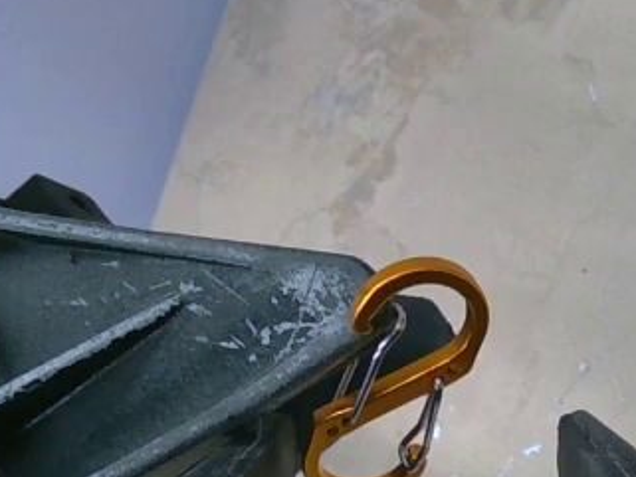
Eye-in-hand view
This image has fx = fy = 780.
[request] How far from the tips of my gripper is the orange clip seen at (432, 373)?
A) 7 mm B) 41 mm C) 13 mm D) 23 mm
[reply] D
